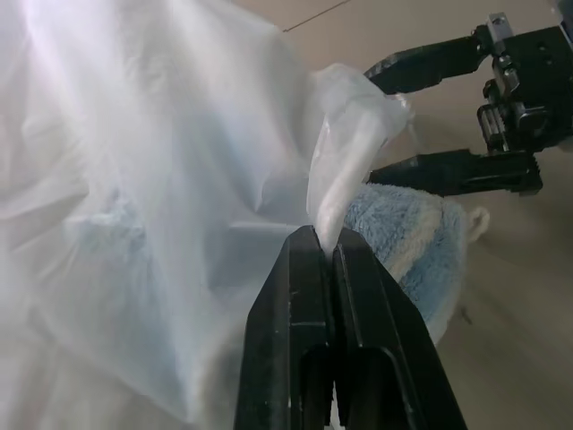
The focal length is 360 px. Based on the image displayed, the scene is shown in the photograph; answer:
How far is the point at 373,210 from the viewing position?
11.3 cm

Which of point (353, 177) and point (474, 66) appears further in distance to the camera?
point (474, 66)

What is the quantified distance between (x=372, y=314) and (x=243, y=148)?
0.075m

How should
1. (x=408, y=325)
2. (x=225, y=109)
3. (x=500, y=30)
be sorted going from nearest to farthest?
(x=408, y=325)
(x=225, y=109)
(x=500, y=30)

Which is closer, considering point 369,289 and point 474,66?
point 369,289

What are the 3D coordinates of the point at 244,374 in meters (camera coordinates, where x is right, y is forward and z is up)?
(-0.007, 0.058, -0.026)

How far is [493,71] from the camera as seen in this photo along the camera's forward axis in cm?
18.3

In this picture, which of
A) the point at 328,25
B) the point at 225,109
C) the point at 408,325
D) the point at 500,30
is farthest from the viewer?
the point at 328,25

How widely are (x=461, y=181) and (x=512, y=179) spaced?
0.086 feet

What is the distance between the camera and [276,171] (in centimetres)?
11.4

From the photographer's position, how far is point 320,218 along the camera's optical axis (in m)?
0.079

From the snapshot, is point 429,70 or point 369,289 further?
point 429,70

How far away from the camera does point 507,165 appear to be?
16.5 cm

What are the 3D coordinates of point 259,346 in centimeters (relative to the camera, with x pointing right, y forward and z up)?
(-0.5, 6.0, -2.2)

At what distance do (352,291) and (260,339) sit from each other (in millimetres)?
19

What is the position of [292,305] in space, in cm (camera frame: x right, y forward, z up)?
(0.1, 6.3, -1.6)

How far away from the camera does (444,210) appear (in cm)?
12.2

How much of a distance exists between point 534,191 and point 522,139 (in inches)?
1.04

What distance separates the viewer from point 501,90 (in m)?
0.177

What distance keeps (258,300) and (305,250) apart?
0.048 ft

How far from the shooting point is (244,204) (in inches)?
4.47

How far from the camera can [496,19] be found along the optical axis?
0.185 metres
